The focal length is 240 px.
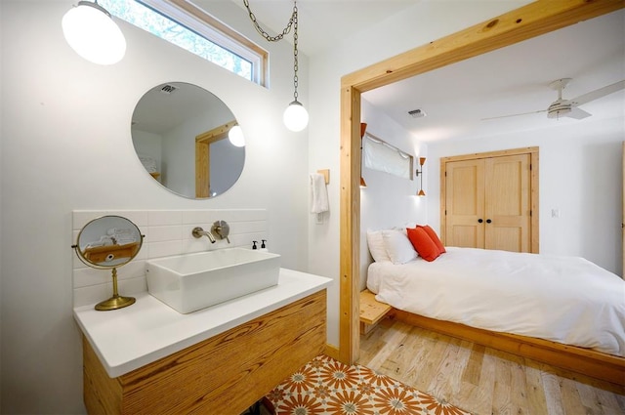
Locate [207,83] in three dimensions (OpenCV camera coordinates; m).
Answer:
(-0.62, -0.74, 1.42)

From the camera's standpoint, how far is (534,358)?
1954mm

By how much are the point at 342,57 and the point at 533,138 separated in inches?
154

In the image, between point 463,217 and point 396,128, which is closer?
point 396,128

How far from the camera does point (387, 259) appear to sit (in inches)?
105

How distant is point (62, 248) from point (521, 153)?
546cm

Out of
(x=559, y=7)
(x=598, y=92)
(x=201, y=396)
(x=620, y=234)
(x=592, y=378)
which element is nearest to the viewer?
(x=201, y=396)

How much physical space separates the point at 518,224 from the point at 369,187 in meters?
3.02

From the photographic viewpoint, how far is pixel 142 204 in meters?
1.16

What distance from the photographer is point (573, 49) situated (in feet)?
6.26

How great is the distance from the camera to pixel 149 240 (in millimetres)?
1173

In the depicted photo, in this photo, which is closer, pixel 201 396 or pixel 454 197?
pixel 201 396

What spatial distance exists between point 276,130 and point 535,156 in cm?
435

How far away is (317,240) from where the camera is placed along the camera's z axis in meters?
2.01

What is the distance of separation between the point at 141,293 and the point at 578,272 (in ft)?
11.2

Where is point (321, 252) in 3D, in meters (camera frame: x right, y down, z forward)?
(0.08, 0.37, 1.98)

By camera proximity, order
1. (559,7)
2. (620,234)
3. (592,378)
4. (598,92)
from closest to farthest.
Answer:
(559,7)
(592,378)
(598,92)
(620,234)

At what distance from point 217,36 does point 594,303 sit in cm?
317

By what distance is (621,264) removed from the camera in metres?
3.27

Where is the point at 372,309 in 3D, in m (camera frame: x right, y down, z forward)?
(0.58, 0.98, 2.30)

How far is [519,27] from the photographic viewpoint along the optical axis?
1.20 metres

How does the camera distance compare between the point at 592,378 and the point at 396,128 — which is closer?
the point at 592,378

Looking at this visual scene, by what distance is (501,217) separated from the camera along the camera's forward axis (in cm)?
410
